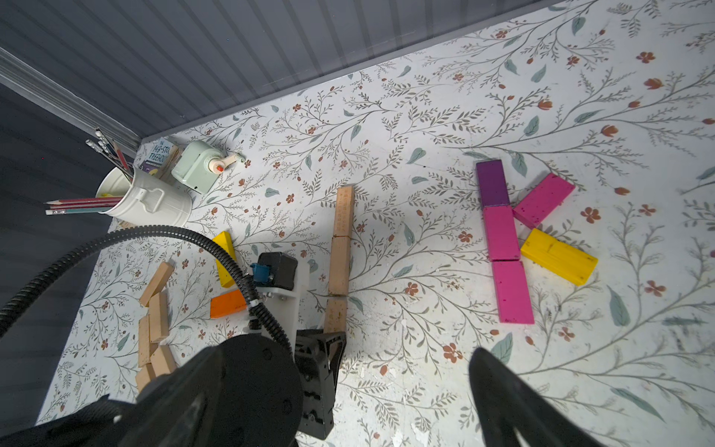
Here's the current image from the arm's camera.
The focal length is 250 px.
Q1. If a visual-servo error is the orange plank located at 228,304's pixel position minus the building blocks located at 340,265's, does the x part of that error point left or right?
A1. Left.

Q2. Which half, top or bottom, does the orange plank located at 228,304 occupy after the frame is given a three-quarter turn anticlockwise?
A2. Top.

